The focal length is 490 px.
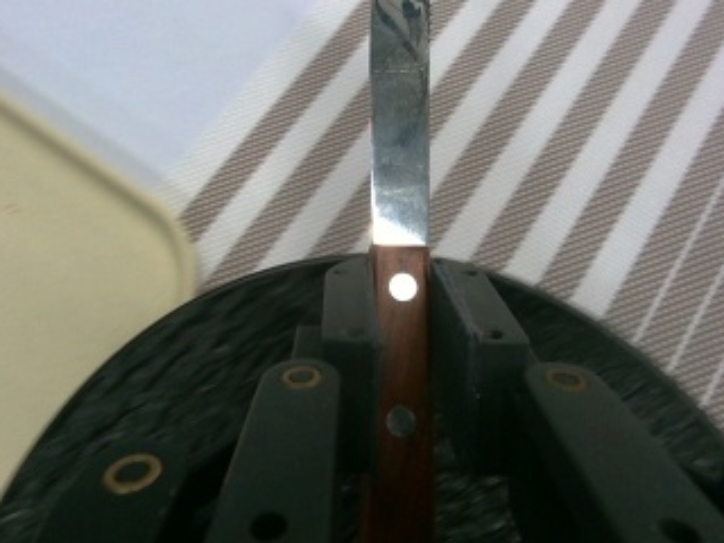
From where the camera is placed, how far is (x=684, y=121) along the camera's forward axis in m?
0.18

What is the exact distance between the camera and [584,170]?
17.4cm

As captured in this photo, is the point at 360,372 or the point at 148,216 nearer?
the point at 360,372

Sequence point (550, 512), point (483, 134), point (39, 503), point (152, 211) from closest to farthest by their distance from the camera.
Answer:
point (550, 512) < point (39, 503) < point (152, 211) < point (483, 134)

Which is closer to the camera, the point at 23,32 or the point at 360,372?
the point at 360,372

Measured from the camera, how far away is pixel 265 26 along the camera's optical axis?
192mm

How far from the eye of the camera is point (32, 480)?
124 millimetres

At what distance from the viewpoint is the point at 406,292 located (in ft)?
0.30

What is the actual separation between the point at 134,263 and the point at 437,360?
4.58 inches

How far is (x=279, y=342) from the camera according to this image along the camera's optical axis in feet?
0.46

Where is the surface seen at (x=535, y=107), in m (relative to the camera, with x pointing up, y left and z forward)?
(0.060, -0.063, 0.181)

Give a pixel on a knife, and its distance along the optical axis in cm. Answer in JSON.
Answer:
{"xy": [399, 170], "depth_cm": 9.6}

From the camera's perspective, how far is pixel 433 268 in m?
0.10

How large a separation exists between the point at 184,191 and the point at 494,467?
14.1 cm

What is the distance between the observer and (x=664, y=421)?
12.1 centimetres

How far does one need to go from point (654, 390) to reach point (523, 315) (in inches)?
1.48

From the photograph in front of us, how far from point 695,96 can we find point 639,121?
0.082 feet

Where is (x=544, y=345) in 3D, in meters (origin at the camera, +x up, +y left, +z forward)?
(-0.020, -0.049, 0.133)
